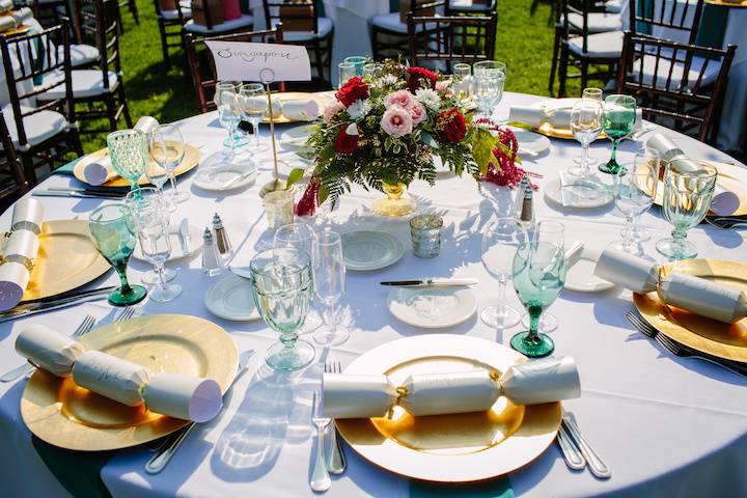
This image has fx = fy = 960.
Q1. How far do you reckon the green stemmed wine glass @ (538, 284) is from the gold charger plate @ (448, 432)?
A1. about 0.26m

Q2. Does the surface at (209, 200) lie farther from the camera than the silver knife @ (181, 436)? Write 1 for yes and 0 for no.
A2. 1

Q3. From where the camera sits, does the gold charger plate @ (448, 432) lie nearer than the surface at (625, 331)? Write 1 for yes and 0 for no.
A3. 1

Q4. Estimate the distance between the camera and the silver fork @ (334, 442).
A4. about 1.26m

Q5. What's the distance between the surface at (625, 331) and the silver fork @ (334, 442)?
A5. about 0.49m

